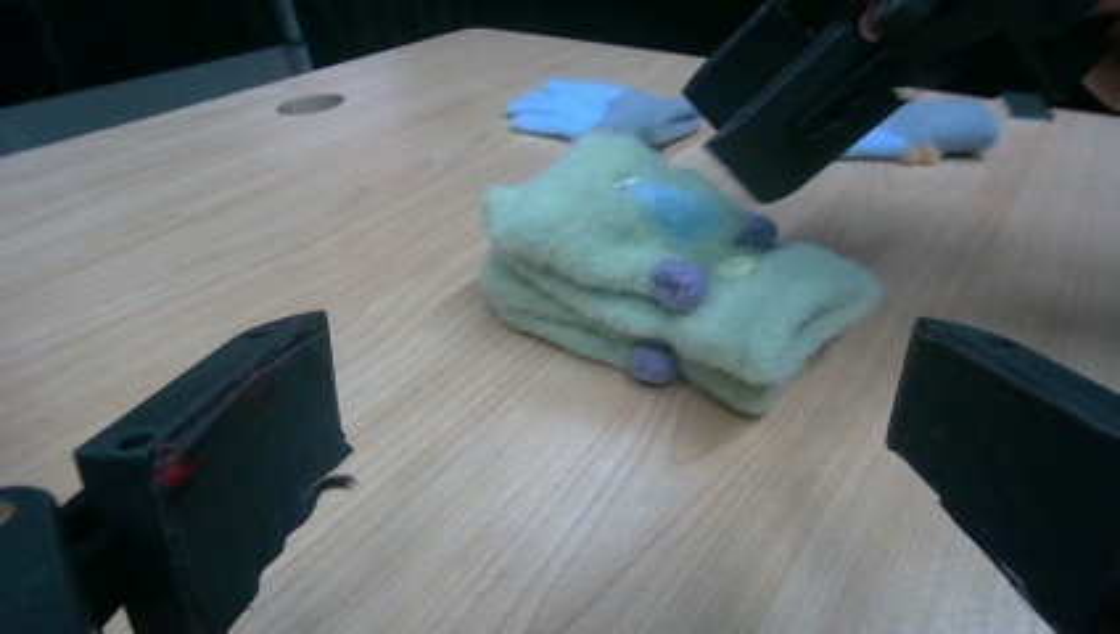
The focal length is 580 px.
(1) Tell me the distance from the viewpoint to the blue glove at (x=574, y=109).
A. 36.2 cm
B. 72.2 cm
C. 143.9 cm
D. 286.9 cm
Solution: A
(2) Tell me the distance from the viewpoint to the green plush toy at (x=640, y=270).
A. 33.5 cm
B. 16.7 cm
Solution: B
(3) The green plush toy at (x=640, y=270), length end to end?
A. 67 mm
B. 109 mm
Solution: B
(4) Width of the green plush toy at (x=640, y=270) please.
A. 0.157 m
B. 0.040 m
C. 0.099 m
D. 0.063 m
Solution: D
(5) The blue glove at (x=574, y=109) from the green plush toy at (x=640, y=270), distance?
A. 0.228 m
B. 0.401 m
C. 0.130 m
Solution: A
